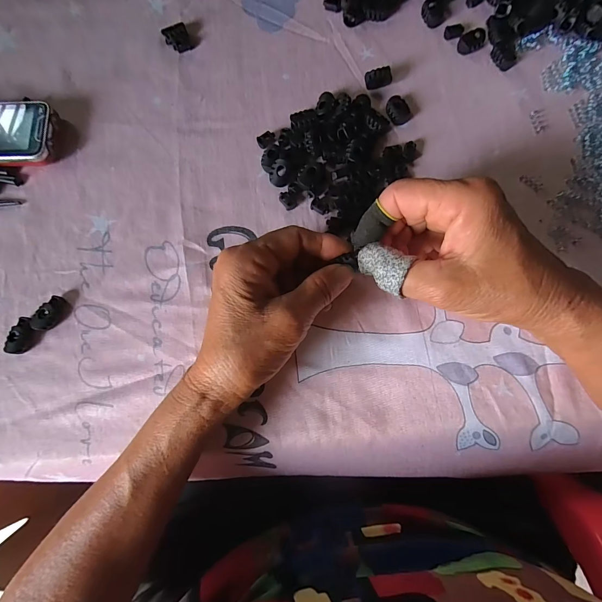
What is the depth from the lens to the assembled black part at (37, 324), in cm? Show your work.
Edge pixels: (4, 351), (65, 298)
Physical size across the line of sight ~ 6.3 cm
Size in the image = sqrt((65 - 4)**2 + (351 - 298)**2) = 81 px
Focal length ~ 330 px
Distance from the camera = focal length * physical size / size in the image = 330 * 6.3 / 81 = 25.7 cm
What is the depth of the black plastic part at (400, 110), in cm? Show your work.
Edge pixels: (391, 96), (405, 123)
Physical size across the line of sight ~ 2.6 cm
Size in the image = sqrt((405 - 391)**2 + (123 - 96)**2) = 30 px
Distance from the camera = focal length * physical size / size in the image = 330 * 2.6 / 30 = 28.6 cm
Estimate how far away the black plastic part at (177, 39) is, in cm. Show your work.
Edge pixels: (171, 25), (184, 52)
Physical size across the line of sight ~ 2.7 cm
Size in the image = sqrt((184 - 171)**2 + (52 - 25)**2) = 30 px
Distance from the camera = focal length * physical size / size in the image = 330 * 2.7 / 30 = 29.7 cm
